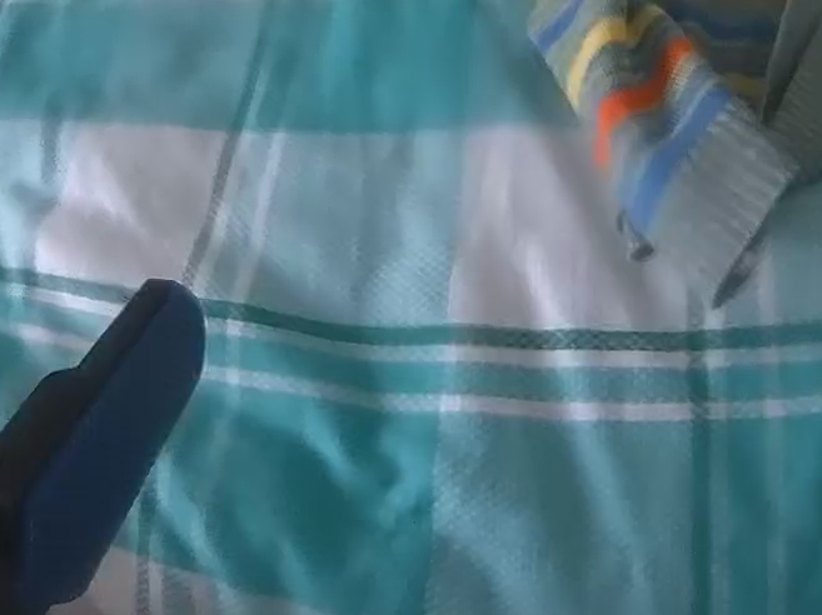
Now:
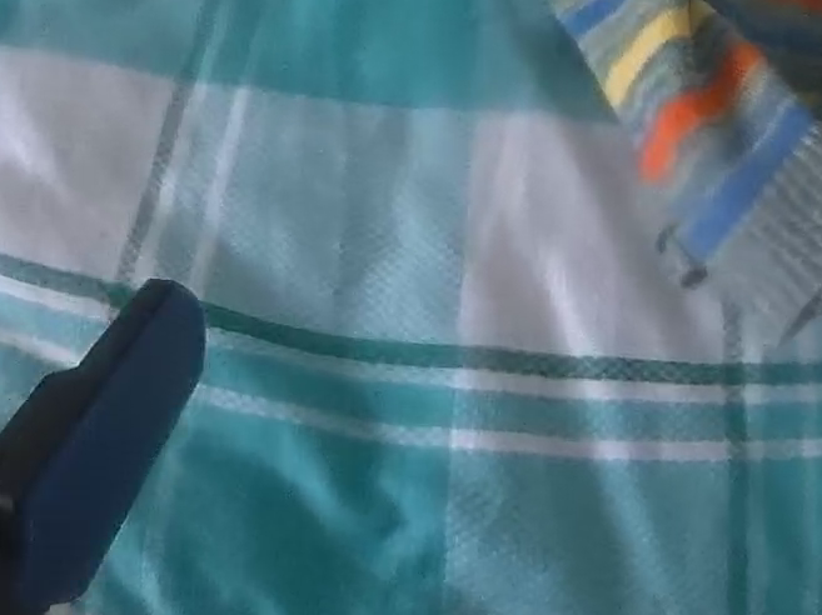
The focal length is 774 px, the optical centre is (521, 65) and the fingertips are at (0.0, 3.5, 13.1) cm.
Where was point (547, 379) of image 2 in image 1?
[525, 351]
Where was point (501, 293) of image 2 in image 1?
[486, 280]
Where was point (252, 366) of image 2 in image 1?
[284, 353]
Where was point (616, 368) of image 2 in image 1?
[584, 338]
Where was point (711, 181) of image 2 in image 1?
[638, 164]
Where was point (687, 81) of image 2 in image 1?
[619, 81]
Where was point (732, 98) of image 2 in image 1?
[664, 90]
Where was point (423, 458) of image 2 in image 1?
[418, 421]
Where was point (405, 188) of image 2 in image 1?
[410, 200]
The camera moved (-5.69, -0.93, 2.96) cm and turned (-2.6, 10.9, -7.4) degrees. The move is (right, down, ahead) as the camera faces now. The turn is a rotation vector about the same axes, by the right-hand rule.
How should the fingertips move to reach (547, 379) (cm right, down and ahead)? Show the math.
In image 1: (525, 351)
Lens distortion: significant, but it mostly cancels in the depth
With the camera's turn undone = (525, 351) rotated by (2.6, -10.9, 7.4) degrees = (342, 306)
Parallax in x = 342 - 547 = -205 px
Pixels from centre = 342 - 521 = -179 px
Depth = (focal length * move right - pixels from centre * move ahead) / parallax = (774 * (-5.69) - (-179) * 2.96) / (-205) = (-4404.06 - (-529.84)) / (-205) = -3874.22 / (-205) = 18.9 cm
Right of the camera ≈ 0.7 cm
Down from the camera ≈ 8.2 cm
Offset = (right, down, depth) - fingertips = (0.7, 8.2, 18.9) - (0.0, 3.5, 13.1) = (0.7, 4.7, 5.8) cm
Between the fingers? no
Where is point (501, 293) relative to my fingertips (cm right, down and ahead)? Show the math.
In image 1: (486, 280)
Lens distortion: small
With the camera's turn undone = (486, 280) rotated by (2.6, -10.9, 7.4) degrees = (311, 233)
Parallax in x = 311 - 501 = -190 px
Pixels from centre = 311 - 521 = -210 px
Depth = (focal length * move right - pixels from centre * move ahead) / parallax = (774 * (-5.69) - (-210) * 2.96) / (-190) = (-4404.06 - (-621.6)) / (-190) = -3782.46 / (-190) = 19.9 cm
Right of the camera = (x - centre x) * depth / focal length = (501 - 521) * 19.9 / 774 = -0.5 cm
Down from the camera = (y - centre y) * depth / focal length = (293 - 65) * 19.9 / 774 = 5.9 cm
Offset = (right, down, depth) - fingertips = (-0.5, 5.9, 19.9) - (0.0, 3.5, 13.1) = (-0.5, 2.4, 6.8) cm
Between the fingers? no
